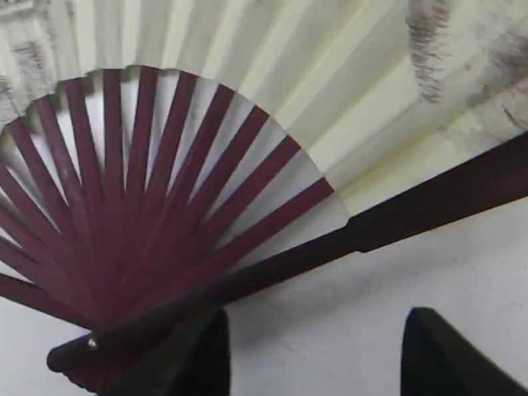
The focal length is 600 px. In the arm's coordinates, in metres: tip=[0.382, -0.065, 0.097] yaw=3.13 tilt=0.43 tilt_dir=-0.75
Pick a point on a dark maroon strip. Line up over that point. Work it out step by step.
Dark maroon strip: pixel (0, 284)
Where the gripper would land: (403, 273)
Gap right in the image ≈ -0.193 m
Gap up in the image ≈ -0.017 m
Image right, in the arm's axes = (cos(yaw), sin(yaw)) = (cos(3.13), sin(3.13)) = (-1.000, 0.012)
Image up, in the arm's axes = (-sin(yaw), cos(yaw)) = (-0.012, -1.000)
Move = gap right * image right + gap up * image up = -0.193 * (-1.000, 0.012) + (-0.017) * (-0.012, -1.000) = (0.193, 0.015) m
Goal = tip + move = (0.382, -0.065) + (0.193, 0.015) = (0.575, -0.050) m
Distance to move = sqrt(0.193^2 + 0.015^2) = 0.194 m
Lined up already (within 0.02 m)? 0.194 >= 0.02, so no
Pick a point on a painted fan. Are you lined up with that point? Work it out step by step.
Painted fan: pixel (141, 128)
Where the gripper would land: (403, 273)
Gap right in the image ≈ -0.110 m
Gap up in the image ≈ 0.055 m
Image right, in the arm's axes = (cos(yaw), sin(yaw)) = (cos(3.13), sin(3.13)) = (-1.000, 0.012)
Image up, in the arm's axes = (-sin(yaw), cos(yaw)) = (-0.012, -1.000)
Move = gap right * image right + gap up * image up = -0.110 * (-1.000, 0.012) + 0.055 * (-0.012, -1.000) = (0.109, -0.056) m
Goal = tip + move = (0.382, -0.065) + (0.109, -0.056) = (0.491, -0.121) m
Distance to move = sqrt(0.109^2 + (-0.056)^2) = 0.123 m
Lined up (within 0.02 m)? 0.123 >= 0.02, so no
